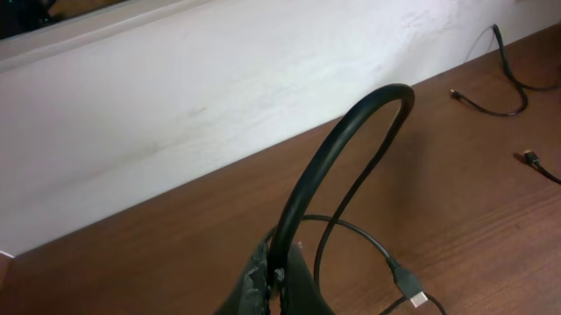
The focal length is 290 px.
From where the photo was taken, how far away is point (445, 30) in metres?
0.715

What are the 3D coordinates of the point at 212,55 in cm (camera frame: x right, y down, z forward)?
(-13.0, -19.4, 53.6)

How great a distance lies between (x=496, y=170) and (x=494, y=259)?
199 mm

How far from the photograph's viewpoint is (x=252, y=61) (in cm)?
57.3

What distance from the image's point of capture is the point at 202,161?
0.685 metres

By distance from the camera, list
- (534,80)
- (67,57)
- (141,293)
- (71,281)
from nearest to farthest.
(67,57), (141,293), (71,281), (534,80)

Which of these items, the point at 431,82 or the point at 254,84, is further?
the point at 431,82

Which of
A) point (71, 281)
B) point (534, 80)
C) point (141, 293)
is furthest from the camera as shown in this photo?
point (534, 80)

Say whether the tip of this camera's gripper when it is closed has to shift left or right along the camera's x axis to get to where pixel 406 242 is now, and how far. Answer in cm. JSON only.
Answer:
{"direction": "right", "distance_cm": 22.2}

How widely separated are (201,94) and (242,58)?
0.110 m

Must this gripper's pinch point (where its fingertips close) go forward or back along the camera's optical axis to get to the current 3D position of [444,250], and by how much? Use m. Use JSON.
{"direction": "forward", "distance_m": 0.384}

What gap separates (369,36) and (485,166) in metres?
0.371

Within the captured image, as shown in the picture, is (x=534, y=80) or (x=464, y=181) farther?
(x=534, y=80)

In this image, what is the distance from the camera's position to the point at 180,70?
531 millimetres

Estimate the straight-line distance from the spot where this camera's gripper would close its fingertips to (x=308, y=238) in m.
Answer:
0.465

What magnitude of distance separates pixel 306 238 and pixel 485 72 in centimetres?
69.0

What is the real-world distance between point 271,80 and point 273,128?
0.129 m

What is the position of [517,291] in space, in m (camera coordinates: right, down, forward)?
(0.352, 0.199, 0.420)

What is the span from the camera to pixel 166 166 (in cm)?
65.4

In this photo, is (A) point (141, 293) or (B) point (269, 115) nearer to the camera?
(A) point (141, 293)

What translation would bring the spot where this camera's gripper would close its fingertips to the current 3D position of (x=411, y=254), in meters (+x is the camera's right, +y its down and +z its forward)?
(0.224, 0.131, 0.390)

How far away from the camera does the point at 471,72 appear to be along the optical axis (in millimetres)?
791

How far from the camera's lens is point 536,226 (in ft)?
1.569

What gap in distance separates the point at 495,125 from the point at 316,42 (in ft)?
1.479

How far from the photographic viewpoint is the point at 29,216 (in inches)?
23.65

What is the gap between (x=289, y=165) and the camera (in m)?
0.678

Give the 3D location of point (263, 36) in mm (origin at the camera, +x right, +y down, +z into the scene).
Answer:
(-35, -237, 550)
